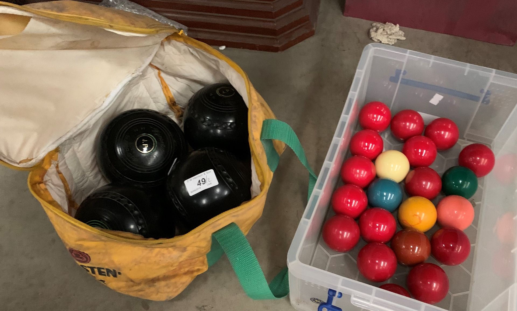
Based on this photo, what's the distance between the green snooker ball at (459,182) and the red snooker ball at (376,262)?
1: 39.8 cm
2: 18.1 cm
2

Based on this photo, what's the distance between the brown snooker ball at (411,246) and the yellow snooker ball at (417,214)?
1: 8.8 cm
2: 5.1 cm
2

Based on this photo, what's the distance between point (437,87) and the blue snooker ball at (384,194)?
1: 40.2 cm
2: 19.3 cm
2

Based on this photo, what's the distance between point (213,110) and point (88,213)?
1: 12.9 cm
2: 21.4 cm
2

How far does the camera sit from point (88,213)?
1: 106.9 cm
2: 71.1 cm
2

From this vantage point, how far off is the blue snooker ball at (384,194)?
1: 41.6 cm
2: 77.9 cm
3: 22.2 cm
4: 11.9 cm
2

